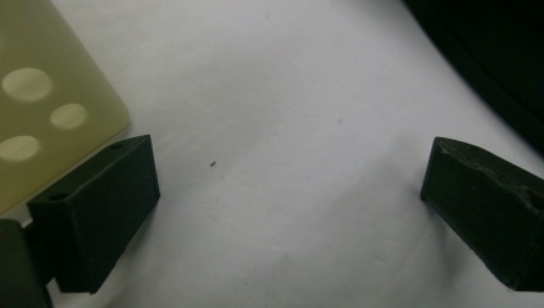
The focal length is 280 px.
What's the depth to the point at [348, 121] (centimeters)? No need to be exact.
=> 11 cm
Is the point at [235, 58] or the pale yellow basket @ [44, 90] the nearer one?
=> The pale yellow basket @ [44, 90]
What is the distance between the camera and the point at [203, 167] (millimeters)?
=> 98 mm
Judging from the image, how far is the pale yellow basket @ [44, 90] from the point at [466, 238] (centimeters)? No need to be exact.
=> 11 cm
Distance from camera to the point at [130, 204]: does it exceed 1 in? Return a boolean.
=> True
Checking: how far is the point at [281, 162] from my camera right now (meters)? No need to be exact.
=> 0.10 m
